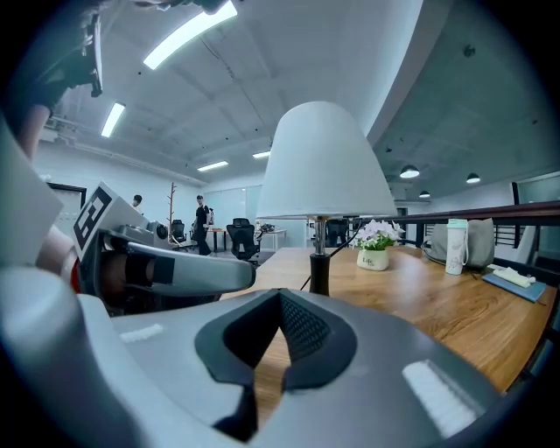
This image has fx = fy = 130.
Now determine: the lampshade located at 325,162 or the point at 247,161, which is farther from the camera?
The point at 247,161 is the farther one.
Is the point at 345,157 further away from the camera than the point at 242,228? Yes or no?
no
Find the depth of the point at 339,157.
It's roughly 117 millimeters from the lens.
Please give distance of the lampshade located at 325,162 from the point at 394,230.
Estimated: 483 millimeters.
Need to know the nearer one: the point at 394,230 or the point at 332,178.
The closer one is the point at 332,178.
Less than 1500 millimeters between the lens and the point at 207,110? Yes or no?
no
